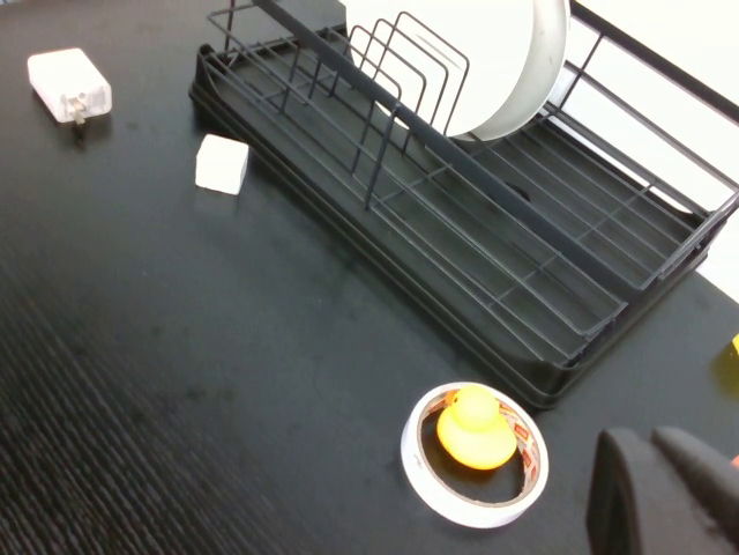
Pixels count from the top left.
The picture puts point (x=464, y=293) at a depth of 0.570 m.
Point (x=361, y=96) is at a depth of 0.713 m.
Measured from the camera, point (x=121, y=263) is 0.508 m away.
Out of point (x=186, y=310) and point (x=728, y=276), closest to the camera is point (x=186, y=310).
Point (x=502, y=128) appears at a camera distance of 0.666 m.
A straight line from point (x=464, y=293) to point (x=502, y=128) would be 0.189 m long.
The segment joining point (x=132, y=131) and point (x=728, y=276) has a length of 0.580 m.
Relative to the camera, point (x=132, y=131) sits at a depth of 0.593 m.
